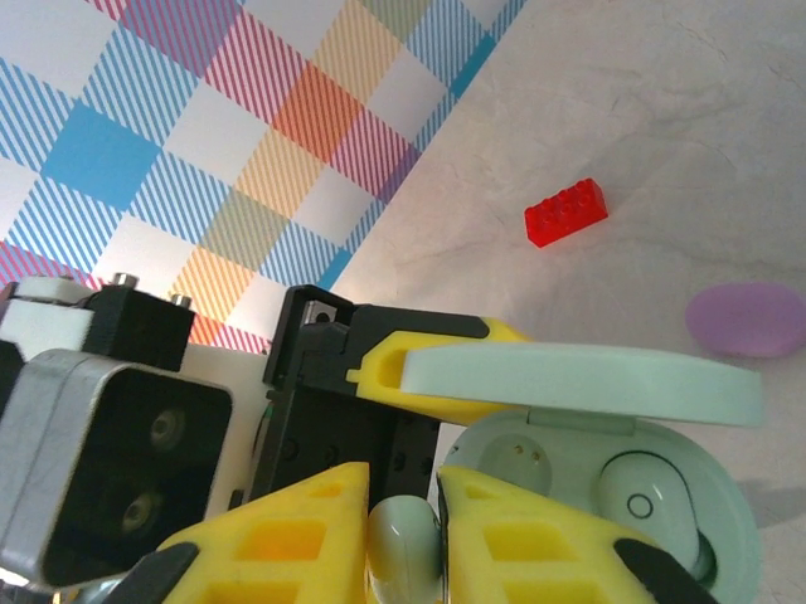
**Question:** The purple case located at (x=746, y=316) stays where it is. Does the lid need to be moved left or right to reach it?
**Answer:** right

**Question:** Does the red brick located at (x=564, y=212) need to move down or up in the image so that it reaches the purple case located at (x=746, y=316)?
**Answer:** down

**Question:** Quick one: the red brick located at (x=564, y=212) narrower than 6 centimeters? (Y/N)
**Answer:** Y

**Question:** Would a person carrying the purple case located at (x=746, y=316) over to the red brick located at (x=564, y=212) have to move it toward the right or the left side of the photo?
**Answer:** left

